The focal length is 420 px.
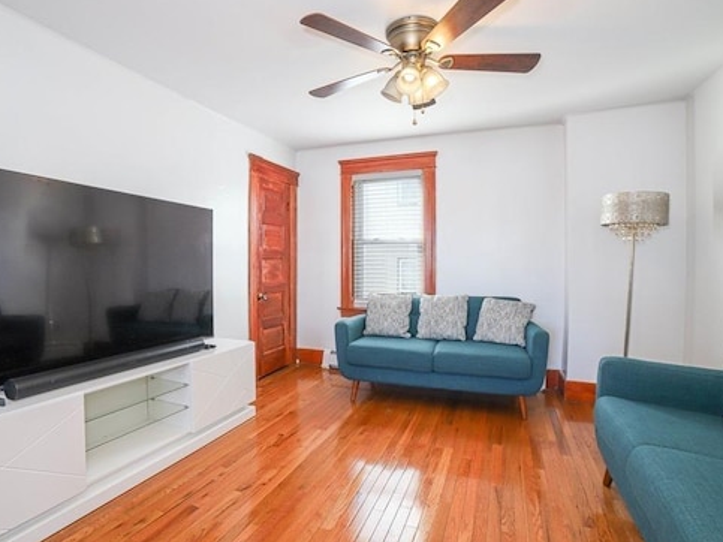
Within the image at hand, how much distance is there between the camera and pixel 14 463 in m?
1.62

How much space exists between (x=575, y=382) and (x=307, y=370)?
267 cm

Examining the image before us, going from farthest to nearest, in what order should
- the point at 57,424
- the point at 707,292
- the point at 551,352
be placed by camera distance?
the point at 551,352, the point at 707,292, the point at 57,424

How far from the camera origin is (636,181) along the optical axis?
3779 mm

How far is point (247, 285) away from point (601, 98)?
348 cm

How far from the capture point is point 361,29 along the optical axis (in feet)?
7.79

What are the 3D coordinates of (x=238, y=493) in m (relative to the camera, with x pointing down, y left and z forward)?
(1.18, 0.66, 2.16)

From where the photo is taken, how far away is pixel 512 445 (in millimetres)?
2842

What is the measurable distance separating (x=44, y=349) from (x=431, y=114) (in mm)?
3406

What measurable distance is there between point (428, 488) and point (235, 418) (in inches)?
59.4

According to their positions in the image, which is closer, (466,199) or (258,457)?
(258,457)

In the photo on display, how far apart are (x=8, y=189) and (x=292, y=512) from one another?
2.03 m

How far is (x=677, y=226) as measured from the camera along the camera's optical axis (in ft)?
12.1

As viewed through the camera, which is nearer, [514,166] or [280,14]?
[280,14]

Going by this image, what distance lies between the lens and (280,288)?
183 inches

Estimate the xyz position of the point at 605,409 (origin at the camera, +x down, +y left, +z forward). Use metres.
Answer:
(0.70, -1.23, 2.18)

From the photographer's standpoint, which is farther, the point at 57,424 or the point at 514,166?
the point at 514,166

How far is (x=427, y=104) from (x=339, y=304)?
287cm

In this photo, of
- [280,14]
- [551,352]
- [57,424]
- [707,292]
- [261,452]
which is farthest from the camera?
[551,352]

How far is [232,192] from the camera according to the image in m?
3.86

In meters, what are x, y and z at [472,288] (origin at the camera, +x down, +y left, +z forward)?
(0.18, -1.14, 4.42)

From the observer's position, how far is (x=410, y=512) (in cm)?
204

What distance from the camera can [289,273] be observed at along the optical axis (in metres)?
4.84
